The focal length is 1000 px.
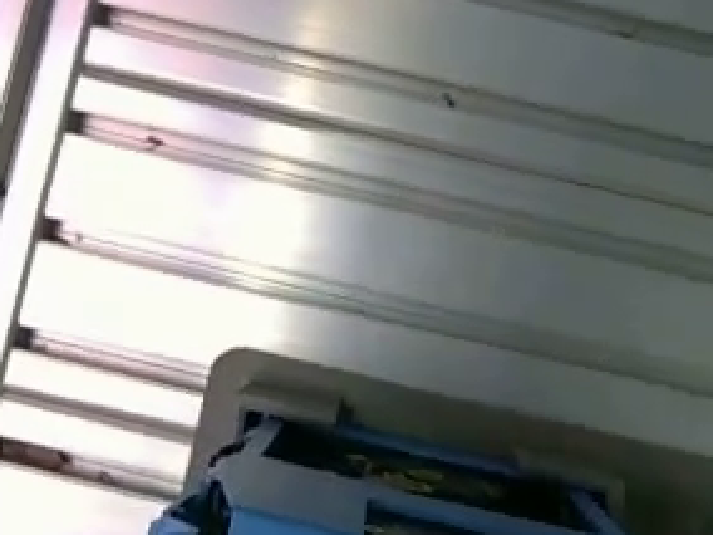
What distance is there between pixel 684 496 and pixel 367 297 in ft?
0.430

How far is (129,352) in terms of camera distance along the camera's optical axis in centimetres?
36.0

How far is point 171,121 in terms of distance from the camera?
0.360 meters

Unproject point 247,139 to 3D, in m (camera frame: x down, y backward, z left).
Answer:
(-0.046, -0.359, 0.039)

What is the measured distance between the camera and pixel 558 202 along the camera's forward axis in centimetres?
35.4

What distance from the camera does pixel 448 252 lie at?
355 mm

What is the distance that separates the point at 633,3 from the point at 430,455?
0.579 feet

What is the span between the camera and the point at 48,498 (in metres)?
0.360

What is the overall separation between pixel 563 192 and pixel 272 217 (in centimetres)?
10.5

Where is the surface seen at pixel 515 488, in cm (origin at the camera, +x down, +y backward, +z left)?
(6.8, -31.0, -5.0)

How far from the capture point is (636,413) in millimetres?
351

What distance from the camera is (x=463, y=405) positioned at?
34.9cm

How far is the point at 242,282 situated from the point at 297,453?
0.309 ft

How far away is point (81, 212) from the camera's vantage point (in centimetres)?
36.0
